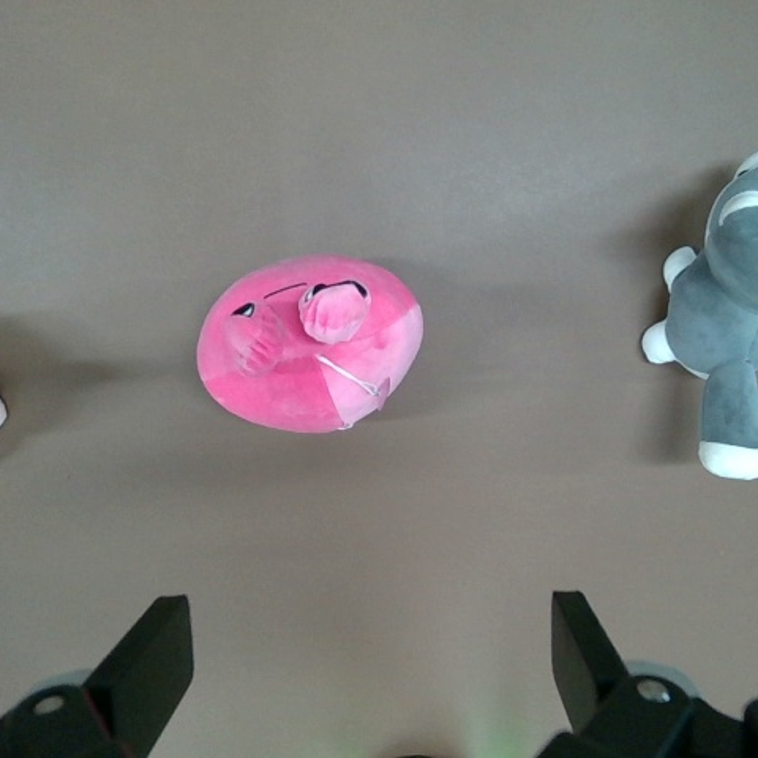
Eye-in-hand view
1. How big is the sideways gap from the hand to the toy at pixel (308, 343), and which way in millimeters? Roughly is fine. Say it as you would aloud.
left by sixty-two millimetres
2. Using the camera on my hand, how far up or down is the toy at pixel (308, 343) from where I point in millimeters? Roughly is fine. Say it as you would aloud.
up by fifty-four millimetres
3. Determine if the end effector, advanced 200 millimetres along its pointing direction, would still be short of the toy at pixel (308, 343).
yes
